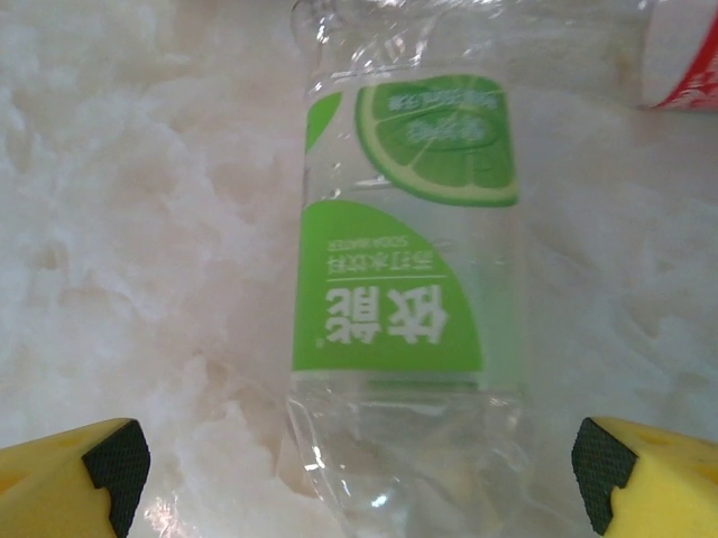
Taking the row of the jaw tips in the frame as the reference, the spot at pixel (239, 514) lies below it.
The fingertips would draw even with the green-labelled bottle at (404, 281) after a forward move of 0.016 m.
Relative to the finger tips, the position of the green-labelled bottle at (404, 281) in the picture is higher.
